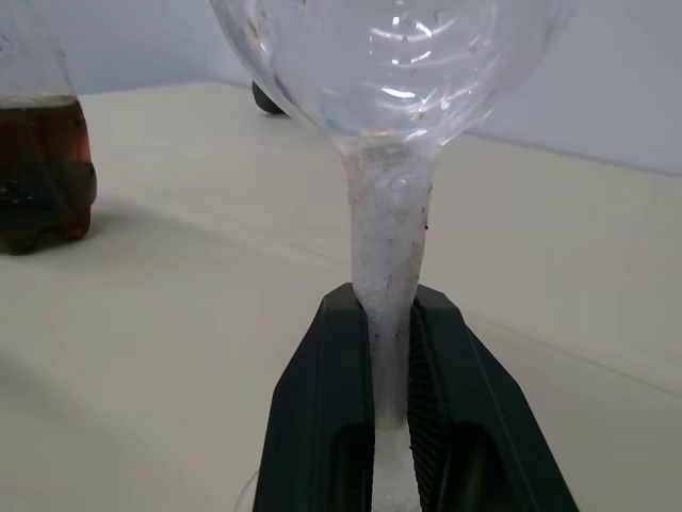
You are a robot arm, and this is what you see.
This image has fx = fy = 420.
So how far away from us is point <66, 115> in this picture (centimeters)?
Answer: roughly 21.6 cm
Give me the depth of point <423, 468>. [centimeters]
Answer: roughly 6.8 cm
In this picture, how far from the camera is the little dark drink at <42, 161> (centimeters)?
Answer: roughly 21.2 cm
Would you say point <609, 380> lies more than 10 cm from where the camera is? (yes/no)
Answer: yes
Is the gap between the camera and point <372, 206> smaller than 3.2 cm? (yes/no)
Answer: no
